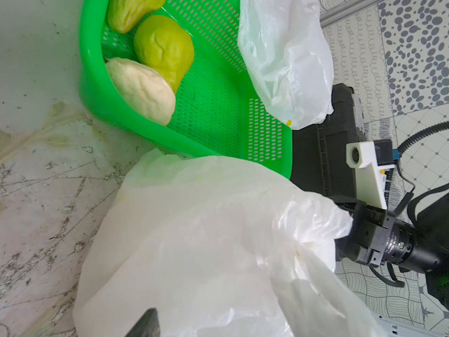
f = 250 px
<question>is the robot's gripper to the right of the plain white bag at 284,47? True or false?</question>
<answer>false</answer>
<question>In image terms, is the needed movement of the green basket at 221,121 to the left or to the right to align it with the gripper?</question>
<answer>right</answer>
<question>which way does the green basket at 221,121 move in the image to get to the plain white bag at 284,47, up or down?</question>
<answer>up</answer>
